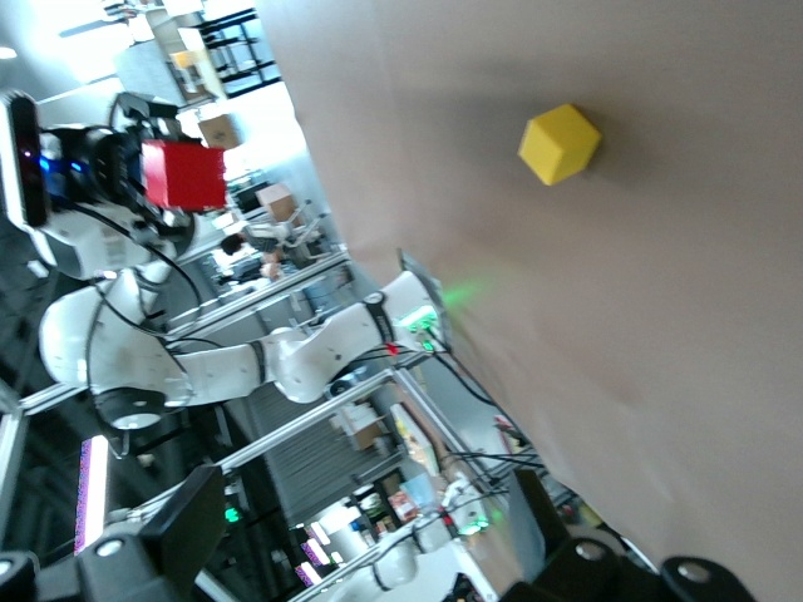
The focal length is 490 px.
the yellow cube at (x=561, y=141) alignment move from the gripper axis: 162 mm right / 178 mm up.
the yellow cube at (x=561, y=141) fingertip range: 396 mm.
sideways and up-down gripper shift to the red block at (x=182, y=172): 167 mm left / 138 mm up.
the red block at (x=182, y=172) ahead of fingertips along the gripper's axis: 246 mm.
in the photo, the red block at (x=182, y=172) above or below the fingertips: Above.
